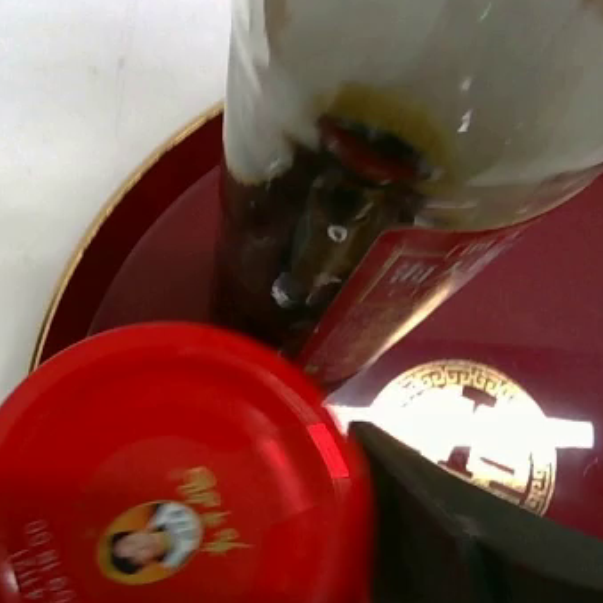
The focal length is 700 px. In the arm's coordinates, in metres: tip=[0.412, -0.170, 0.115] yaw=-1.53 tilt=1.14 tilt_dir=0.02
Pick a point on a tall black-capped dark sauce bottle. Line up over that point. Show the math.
Tall black-capped dark sauce bottle: pixel (436, 79)
Where the gripper would land: (178, 437)
Error right in the image ≈ 0.033 m
Error up in the image ≈ 0.038 m
Image right, in the arm's axes = (cos(yaw), sin(yaw)) = (cos(-1.53), sin(-1.53)) = (0.041, -0.999)
Image up, in the arm's axes = (-sin(yaw), cos(yaw)) = (0.999, 0.041)
Move = error right * image right + error up * image up = 0.033 * (0.041, -0.999) + 0.038 * (0.999, 0.041) = (0.039, -0.031) m
New position = tip + move = (0.412, -0.170) + (0.039, -0.031) = (0.451, -0.201) m
Distance to move = sqrt(0.039^2 + (-0.031)^2) = 0.050 m
Lined up before the move (within 0.02 m)? 0.050 >= 0.02, so no
